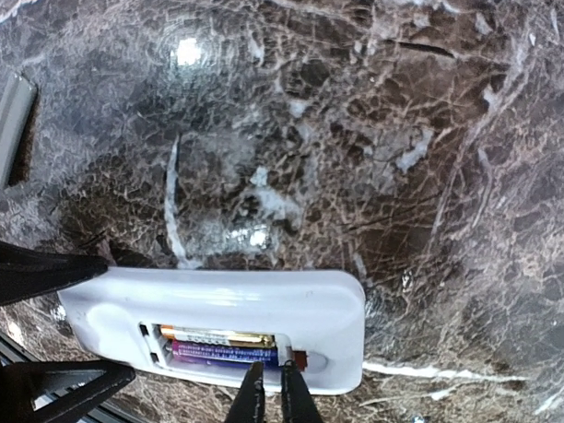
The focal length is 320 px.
Q1. Which is closest to the camera between the point at (497, 121) and the point at (327, 390)?
A1. the point at (497, 121)

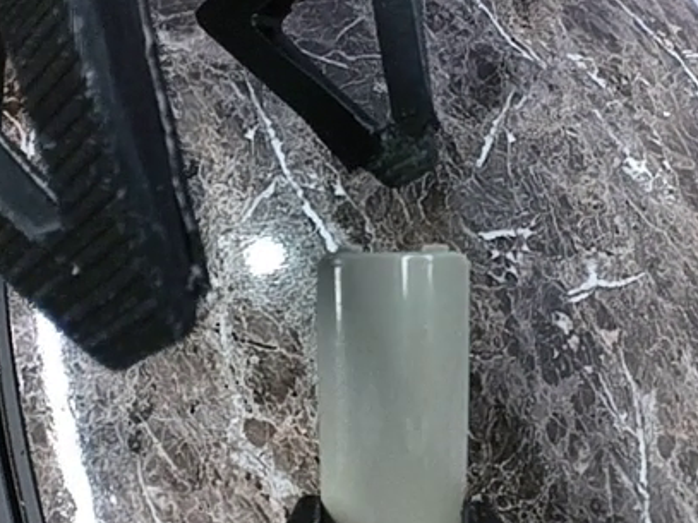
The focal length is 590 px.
Q2. Which is closest to the camera between the point at (402, 350) and the point at (647, 115)?
A2. the point at (402, 350)

